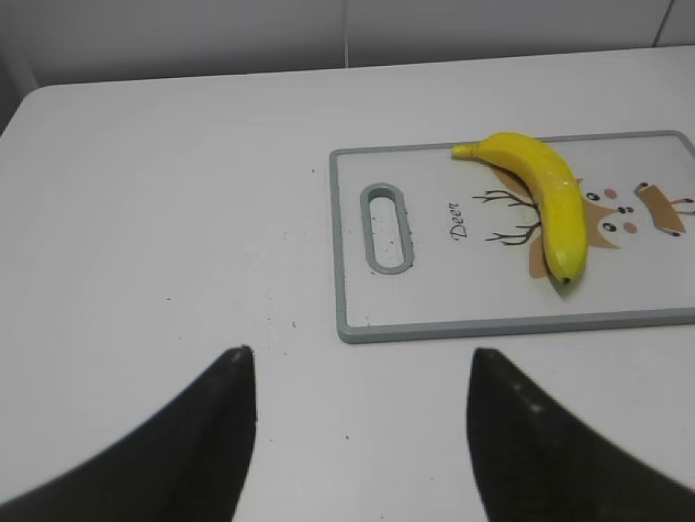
the spot at (311,489) camera distance:
349mm
less depth (the spot at (3,369) vs the spot at (412,133)):
The spot at (3,369)
measured depth of the spot at (640,269):
451mm
3D dist the spot at (3,369) to the spot at (429,344):
320mm
camera-to-spot at (429,344) distance:
414mm
the spot at (269,63) depth (from camera):
702mm
the spot at (63,439) z distance from camera:
375mm
3D distance between the spot at (63,439) and the spot at (269,63):
509mm
